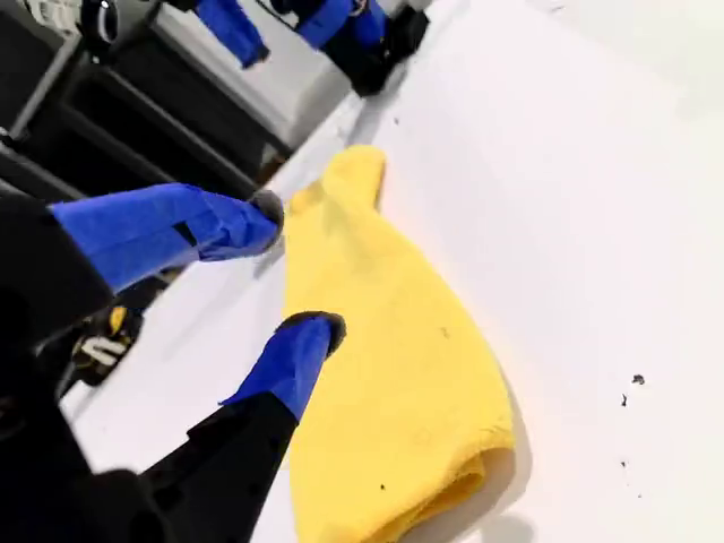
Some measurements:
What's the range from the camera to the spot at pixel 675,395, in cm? 15.3
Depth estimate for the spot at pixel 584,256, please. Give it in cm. 20.5
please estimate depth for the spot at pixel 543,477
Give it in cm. 16.9
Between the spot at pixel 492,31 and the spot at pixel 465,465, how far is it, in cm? 30.3
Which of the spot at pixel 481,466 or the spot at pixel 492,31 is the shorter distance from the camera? spot at pixel 481,466
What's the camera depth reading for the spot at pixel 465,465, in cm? 17.9
